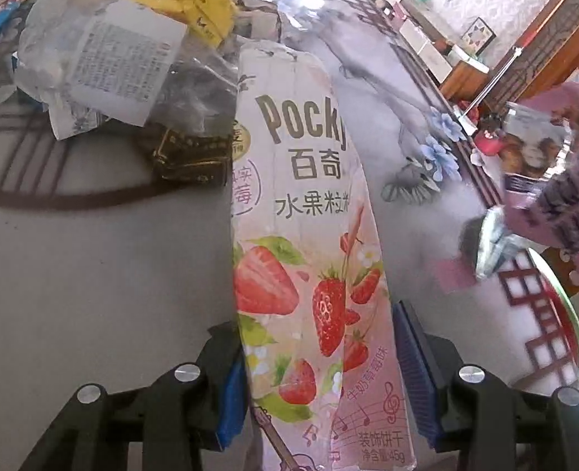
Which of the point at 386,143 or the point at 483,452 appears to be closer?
the point at 483,452

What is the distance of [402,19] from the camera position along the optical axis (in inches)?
106.42

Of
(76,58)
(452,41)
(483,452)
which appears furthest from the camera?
(452,41)

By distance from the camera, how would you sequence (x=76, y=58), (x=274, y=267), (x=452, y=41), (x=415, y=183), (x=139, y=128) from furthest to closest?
1. (x=452, y=41)
2. (x=415, y=183)
3. (x=139, y=128)
4. (x=76, y=58)
5. (x=274, y=267)

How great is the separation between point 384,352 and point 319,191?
56mm

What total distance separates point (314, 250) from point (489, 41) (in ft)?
10.09

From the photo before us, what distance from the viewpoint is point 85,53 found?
117mm

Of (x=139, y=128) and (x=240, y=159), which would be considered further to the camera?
(x=139, y=128)

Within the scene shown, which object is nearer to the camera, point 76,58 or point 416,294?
point 76,58

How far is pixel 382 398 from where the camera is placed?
100 mm

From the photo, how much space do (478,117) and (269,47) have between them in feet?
8.17

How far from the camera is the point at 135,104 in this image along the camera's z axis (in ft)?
0.46

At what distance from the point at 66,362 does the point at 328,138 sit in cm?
15.4

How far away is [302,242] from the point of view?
98mm

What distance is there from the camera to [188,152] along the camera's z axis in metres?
0.20

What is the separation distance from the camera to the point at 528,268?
0.29 metres

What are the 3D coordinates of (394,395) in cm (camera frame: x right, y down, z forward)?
(3.3, 5.2, 9.8)

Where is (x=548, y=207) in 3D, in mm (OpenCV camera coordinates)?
(111, -11, 116)

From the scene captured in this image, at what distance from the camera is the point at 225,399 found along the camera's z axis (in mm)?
74

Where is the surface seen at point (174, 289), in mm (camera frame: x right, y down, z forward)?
(-61, 29, 172)

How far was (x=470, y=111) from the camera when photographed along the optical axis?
206.4 cm

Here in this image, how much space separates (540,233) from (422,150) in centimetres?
22.4

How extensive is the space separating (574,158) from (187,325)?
0.640 feet
